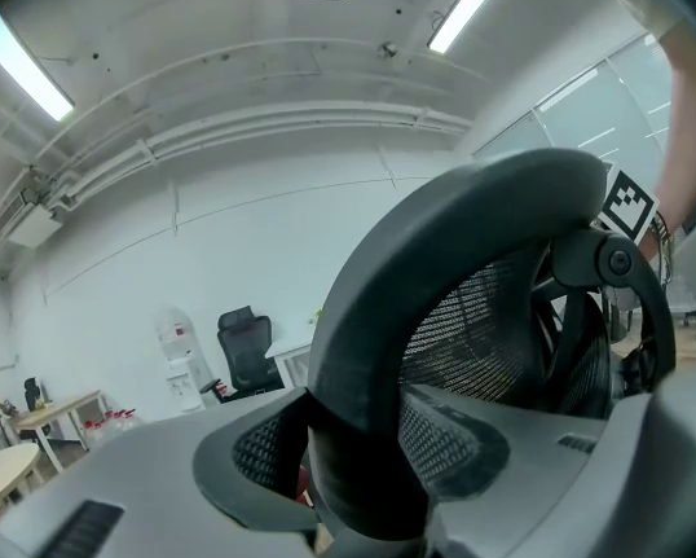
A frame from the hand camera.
### i need the depth for the point at [195, 398]
In cm, please. Round it. Don't use digits.
one hundred thirty-four centimetres

### i need the depth for the point at [334, 223]
In cm, please. Round it. Don't use digits.
two hundred twenty-three centimetres

### i need the depth for the point at [387, 124]
In cm, please. Round it. Don't use digits.
two hundred twenty-six centimetres

### i need the depth for the point at [281, 282]
In cm, please. Round it. Don't use digits.
one hundred ninety-seven centimetres

### i need the depth for the point at [348, 139]
In cm, please. Round it. Don't use digits.
two hundred fifty-four centimetres

